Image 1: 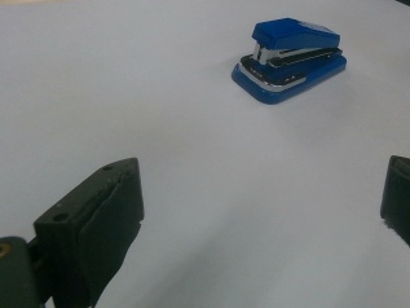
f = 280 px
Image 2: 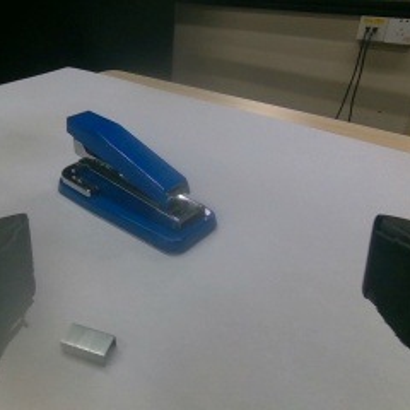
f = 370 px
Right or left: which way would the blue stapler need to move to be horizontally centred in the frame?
Right

